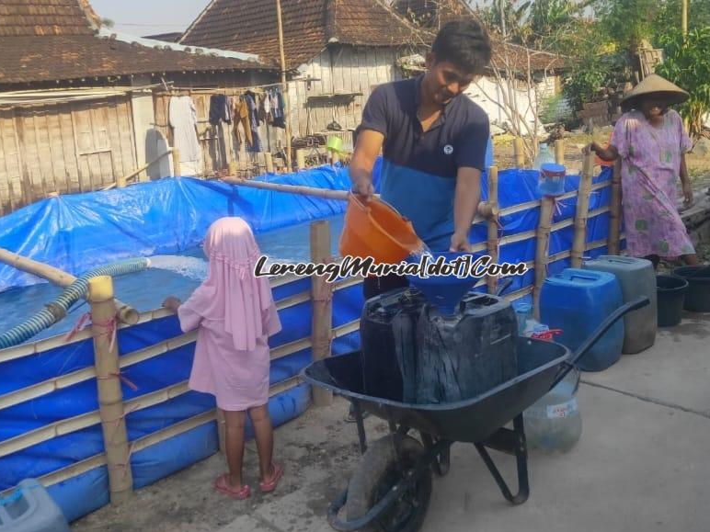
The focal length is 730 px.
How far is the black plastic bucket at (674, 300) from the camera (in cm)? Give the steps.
Edge pixels: (672, 274), (672, 326)
Physical size: about 37.1 cm
Apparent size = 326 - 274 = 52 px
Distance from the camera = focal length * physical size / apparent size = 730 * 37.1 / 52 = 520.8 cm
